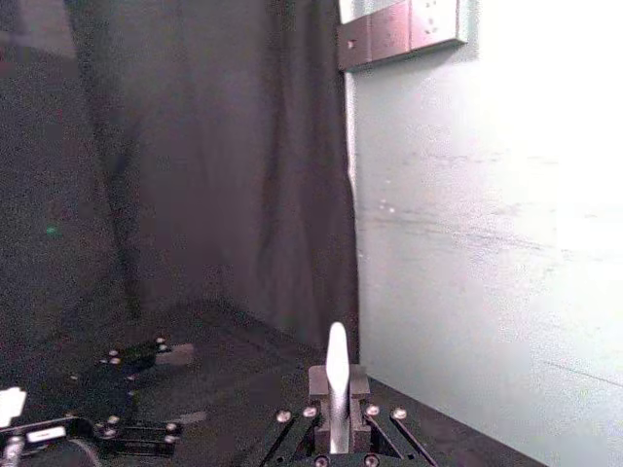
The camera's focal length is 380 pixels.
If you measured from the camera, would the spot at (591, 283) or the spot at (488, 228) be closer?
the spot at (591, 283)
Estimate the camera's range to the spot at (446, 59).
about 26.5 in
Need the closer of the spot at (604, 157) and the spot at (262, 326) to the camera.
the spot at (604, 157)
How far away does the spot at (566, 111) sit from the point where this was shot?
about 21.9 in
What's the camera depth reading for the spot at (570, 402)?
about 24.3 in
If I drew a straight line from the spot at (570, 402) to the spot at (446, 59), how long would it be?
about 24.1 in
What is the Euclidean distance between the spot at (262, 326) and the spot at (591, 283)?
about 20.9 in
